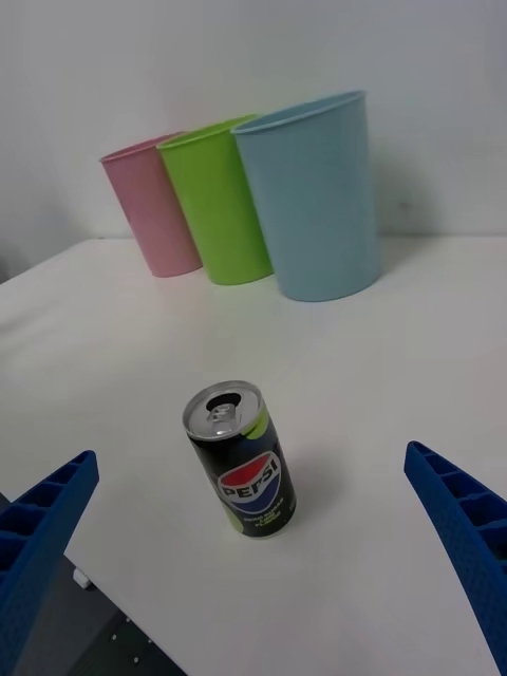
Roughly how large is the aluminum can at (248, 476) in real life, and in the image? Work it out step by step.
Physical span ≈ 11.2 cm
Edge pixels: (212, 386), (272, 535)
Apparent span = √((272 - 212)² + (535 - 386)²) = 161 px
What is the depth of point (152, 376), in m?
0.501
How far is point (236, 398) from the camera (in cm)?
26.5
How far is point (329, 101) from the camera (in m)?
0.536
